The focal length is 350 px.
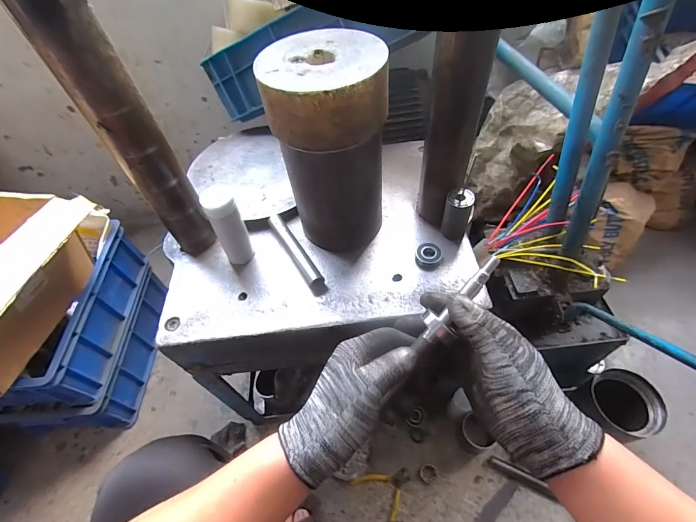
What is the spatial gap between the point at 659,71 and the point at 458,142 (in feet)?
1.204

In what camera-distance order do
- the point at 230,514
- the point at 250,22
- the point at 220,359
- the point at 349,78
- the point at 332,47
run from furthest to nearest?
the point at 250,22 > the point at 220,359 > the point at 332,47 > the point at 349,78 > the point at 230,514

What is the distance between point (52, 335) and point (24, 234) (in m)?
0.210

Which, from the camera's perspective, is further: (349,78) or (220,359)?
(220,359)

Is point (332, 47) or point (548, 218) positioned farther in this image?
point (548, 218)

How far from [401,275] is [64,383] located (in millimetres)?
665

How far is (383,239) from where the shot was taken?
0.552m

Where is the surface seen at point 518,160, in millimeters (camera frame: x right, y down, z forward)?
(316, -186, 650)

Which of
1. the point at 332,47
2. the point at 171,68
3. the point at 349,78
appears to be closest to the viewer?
the point at 349,78

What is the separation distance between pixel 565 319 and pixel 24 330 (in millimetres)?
907

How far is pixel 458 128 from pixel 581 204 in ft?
0.675

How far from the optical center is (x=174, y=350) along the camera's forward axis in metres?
0.492

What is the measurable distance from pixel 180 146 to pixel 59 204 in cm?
44.3

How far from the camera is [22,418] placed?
29.23 inches

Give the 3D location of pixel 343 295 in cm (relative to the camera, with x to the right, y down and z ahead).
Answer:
(-0.6, 4.8, 49.7)

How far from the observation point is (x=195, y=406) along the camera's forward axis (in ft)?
2.819

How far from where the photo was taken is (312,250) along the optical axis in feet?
1.813

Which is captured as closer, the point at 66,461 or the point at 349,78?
the point at 349,78

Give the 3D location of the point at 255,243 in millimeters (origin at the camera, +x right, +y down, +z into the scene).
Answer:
(-151, -28, 571)

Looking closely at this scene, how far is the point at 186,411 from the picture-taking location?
0.856m

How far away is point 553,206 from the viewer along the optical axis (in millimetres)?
538

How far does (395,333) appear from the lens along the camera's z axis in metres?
0.344

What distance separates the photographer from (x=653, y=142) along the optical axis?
33.51 inches
